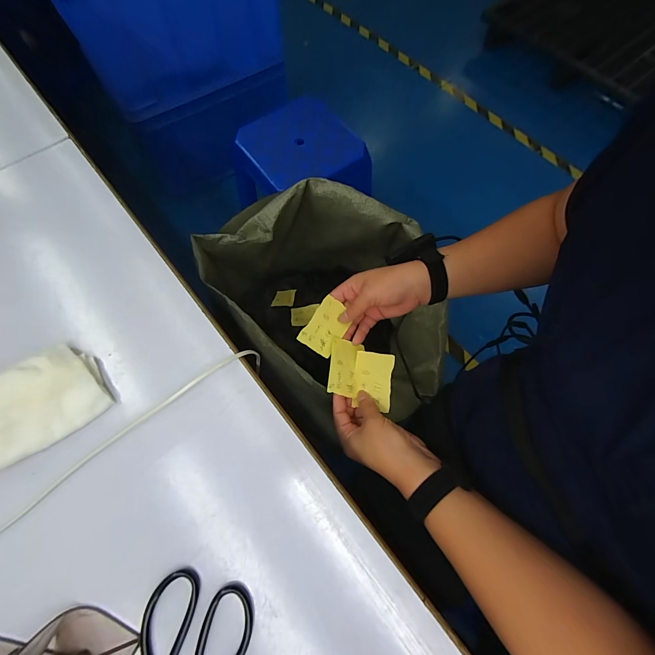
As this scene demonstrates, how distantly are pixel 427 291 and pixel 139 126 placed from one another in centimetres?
110.0

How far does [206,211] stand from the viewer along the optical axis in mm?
1275

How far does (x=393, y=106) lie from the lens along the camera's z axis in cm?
147.9

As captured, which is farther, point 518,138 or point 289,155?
point 518,138

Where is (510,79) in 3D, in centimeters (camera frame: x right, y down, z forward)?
(86.1, -116.9, 151.4)

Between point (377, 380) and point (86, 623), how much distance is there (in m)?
0.35

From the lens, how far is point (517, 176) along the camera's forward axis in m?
1.40

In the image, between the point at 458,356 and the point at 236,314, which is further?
the point at 458,356

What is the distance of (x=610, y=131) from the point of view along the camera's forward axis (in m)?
1.36

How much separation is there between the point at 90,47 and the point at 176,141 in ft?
0.95

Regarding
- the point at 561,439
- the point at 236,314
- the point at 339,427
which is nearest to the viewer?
the point at 561,439

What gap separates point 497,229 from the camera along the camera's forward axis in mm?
397

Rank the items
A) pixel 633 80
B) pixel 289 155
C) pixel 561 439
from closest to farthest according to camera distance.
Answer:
pixel 561 439, pixel 289 155, pixel 633 80

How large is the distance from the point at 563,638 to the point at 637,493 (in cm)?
10.9

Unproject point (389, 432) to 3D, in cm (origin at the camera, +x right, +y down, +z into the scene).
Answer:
(6.9, 11.7, 35.7)

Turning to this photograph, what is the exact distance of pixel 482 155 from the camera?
142.2cm

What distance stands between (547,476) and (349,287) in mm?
296

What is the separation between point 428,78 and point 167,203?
53.60 inches

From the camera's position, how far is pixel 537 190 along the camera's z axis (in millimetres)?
1412

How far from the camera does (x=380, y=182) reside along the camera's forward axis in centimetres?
144.5

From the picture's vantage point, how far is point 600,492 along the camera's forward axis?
0.23 meters

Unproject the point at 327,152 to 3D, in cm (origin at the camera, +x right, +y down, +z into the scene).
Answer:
(-0.1, -43.9, 80.5)

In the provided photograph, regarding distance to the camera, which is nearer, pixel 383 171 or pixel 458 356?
pixel 458 356
